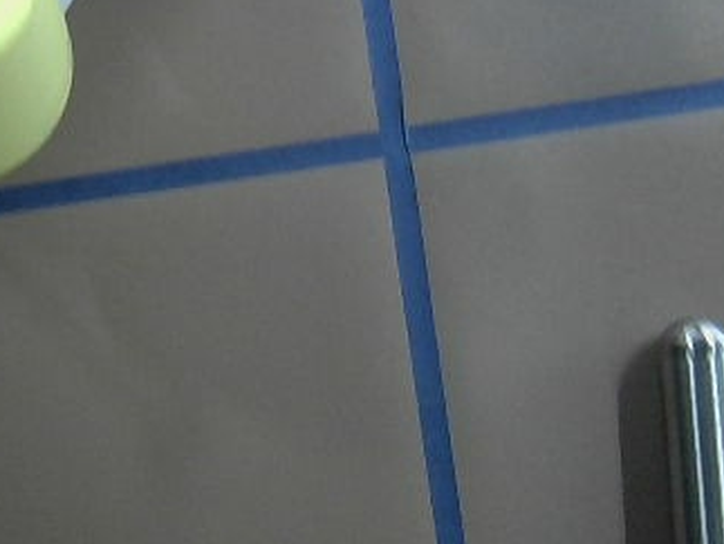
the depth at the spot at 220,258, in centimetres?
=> 37.0 cm.
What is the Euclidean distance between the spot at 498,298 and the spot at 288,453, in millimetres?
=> 93 mm.
